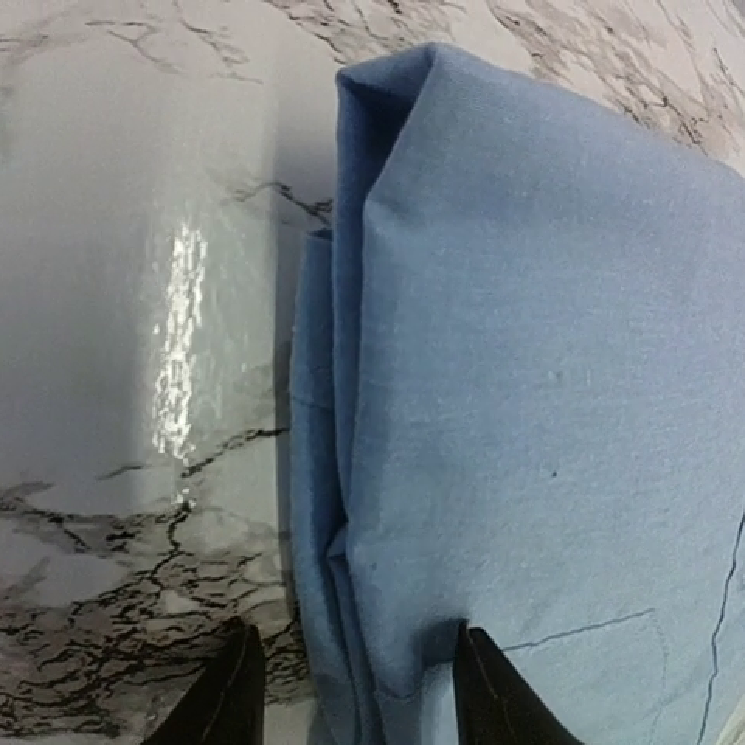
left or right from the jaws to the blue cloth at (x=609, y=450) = right
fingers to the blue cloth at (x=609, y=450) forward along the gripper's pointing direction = 0.04 m
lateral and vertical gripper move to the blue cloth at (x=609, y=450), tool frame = right: 0.06 m, up: 0.02 m
